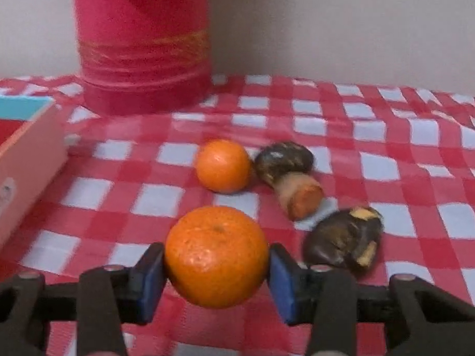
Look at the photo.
In terms of distance from the viewer, the dark brown fruit at (344, 237) is, compared with the orange tangerine, farther.
Moving the dark brown fruit at (344, 237) over to the orange tangerine requires a horizontal shift in the frame to the left.
